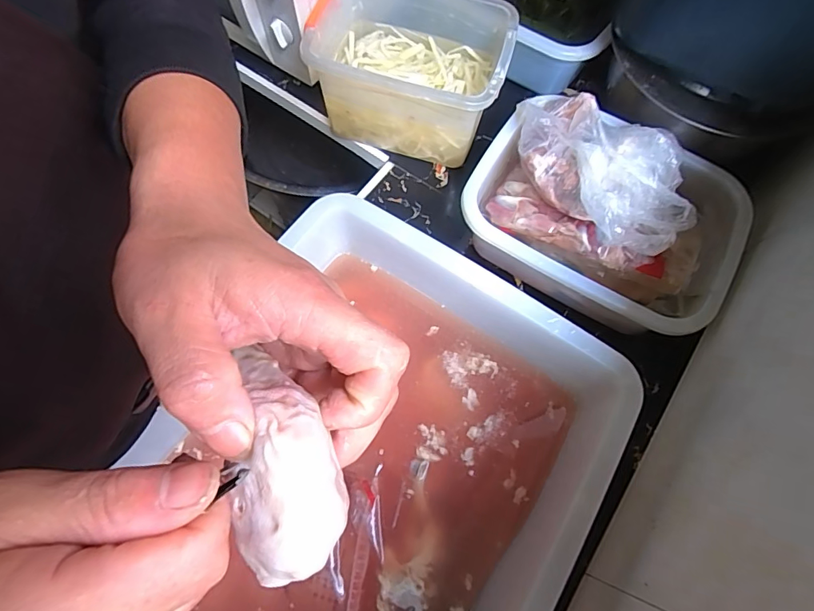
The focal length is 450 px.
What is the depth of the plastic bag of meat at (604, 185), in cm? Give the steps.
Edge pixels: (517, 150), (696, 219)
Actual size ≈ 22.3 cm
Apparent size = sqrt((696 - 517)^2 + (219 - 150)^2) = 192 px
Distance = focal length * actual size / apparent size = 450 * 22.3 / 192 = 52.3 cm
